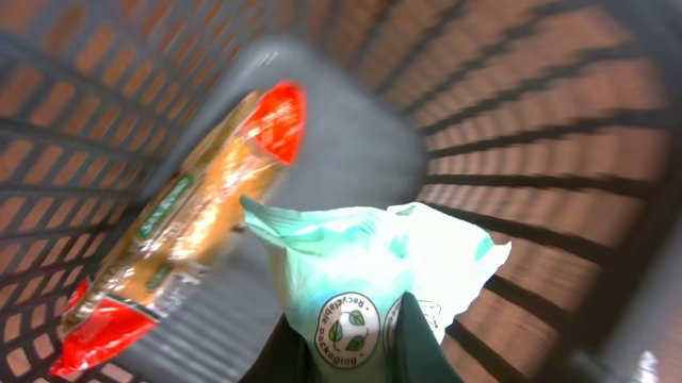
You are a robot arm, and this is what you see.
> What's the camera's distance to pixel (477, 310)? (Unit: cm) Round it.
About 21 cm.
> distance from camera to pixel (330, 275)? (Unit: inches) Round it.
Somewhere near 3 in.
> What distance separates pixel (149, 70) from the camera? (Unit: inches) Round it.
9 in from the camera.
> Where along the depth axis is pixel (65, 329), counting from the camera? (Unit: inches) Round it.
Maybe 11 in.
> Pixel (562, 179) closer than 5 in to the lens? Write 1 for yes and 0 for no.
0
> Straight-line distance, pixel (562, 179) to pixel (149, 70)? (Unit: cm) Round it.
Best guess: 27 cm.
